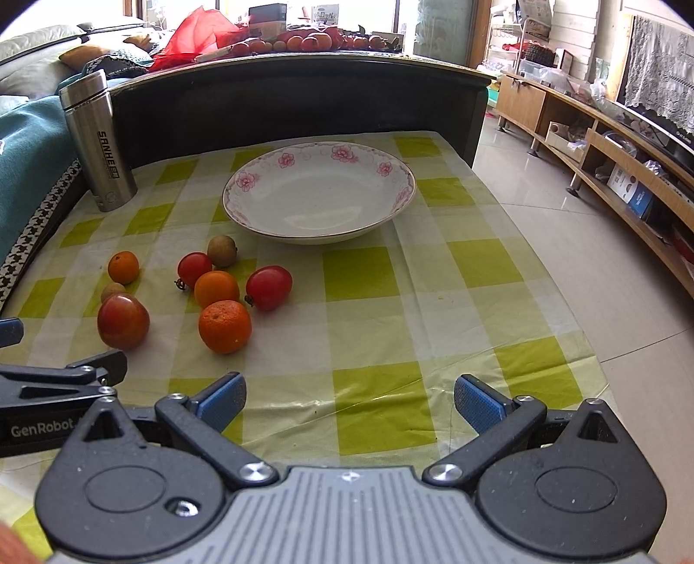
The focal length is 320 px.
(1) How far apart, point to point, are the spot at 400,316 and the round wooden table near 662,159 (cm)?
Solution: can't see any round wooden table
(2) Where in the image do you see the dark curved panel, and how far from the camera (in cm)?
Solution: 282,108, 38.6 centimetres
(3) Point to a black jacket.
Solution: black jacket not found
